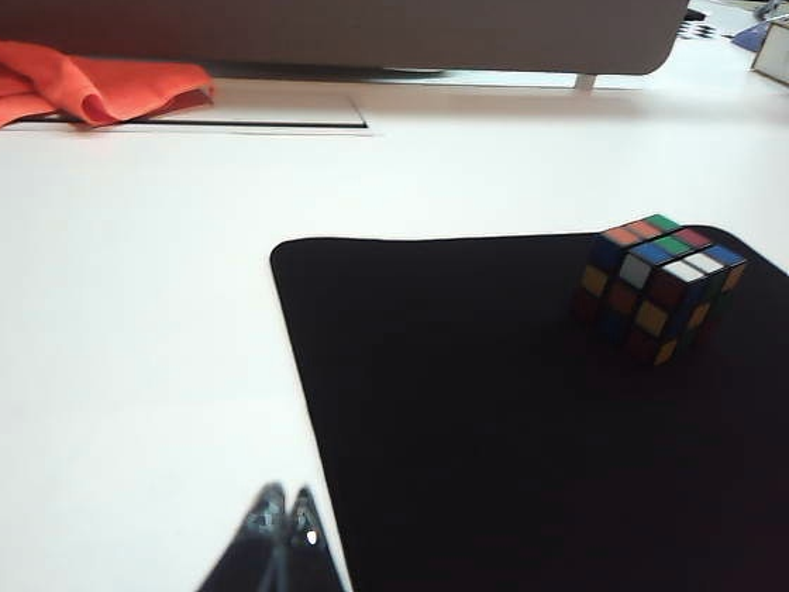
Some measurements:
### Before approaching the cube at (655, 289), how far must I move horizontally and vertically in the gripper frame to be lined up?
right 168 mm / down 100 mm

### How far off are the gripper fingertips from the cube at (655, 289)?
297 mm

